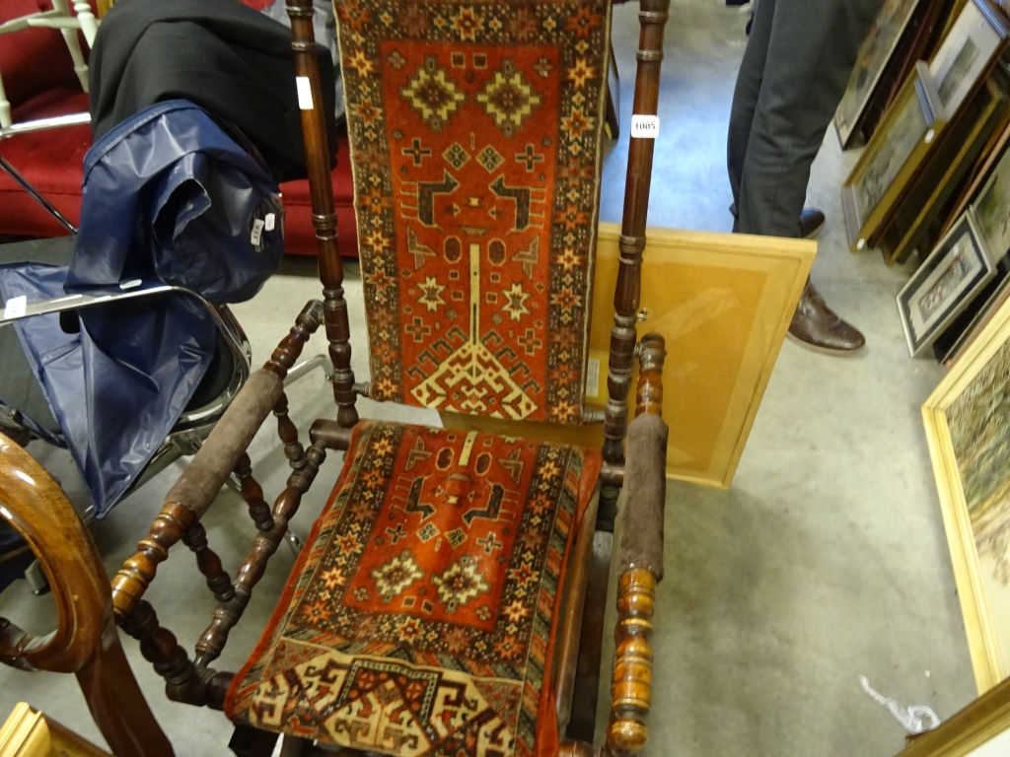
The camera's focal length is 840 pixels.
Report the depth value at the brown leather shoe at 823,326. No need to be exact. 243 centimeters.
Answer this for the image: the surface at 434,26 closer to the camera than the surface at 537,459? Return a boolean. True
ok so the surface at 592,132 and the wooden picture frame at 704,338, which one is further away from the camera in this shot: The wooden picture frame at 704,338.
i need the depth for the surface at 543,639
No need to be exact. 141 centimeters.
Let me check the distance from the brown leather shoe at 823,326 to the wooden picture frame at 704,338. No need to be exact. 80 centimeters.
